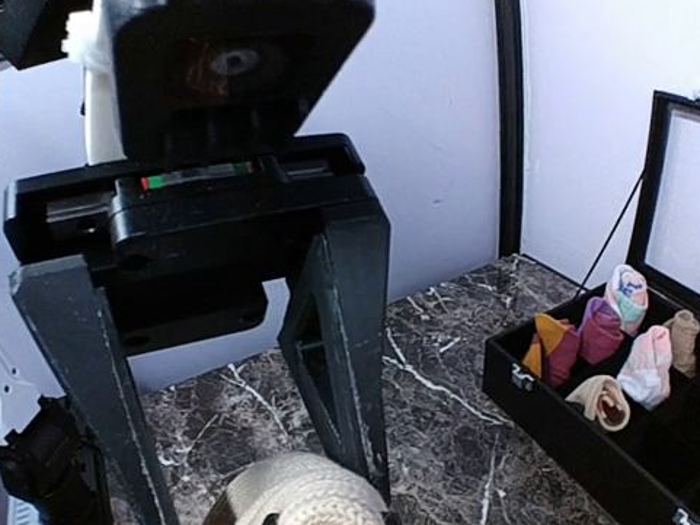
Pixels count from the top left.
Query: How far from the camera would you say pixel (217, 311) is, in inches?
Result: 6.1 in, roughly.
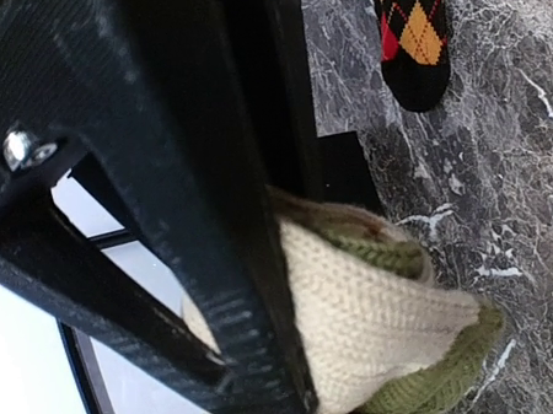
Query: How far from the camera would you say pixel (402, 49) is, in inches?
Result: 11.0 in, roughly.
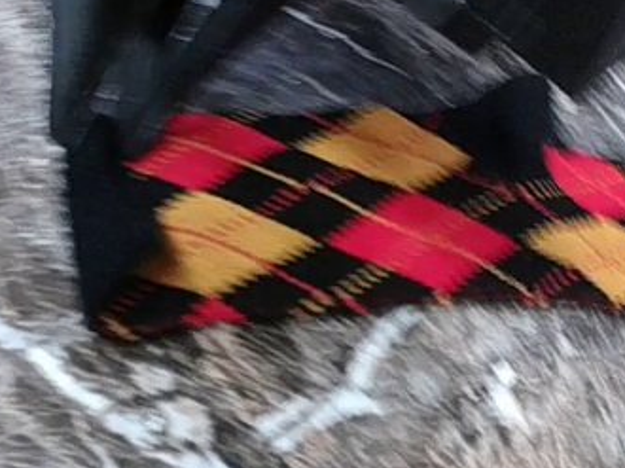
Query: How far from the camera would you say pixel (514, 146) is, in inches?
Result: 8.5 in, roughly.
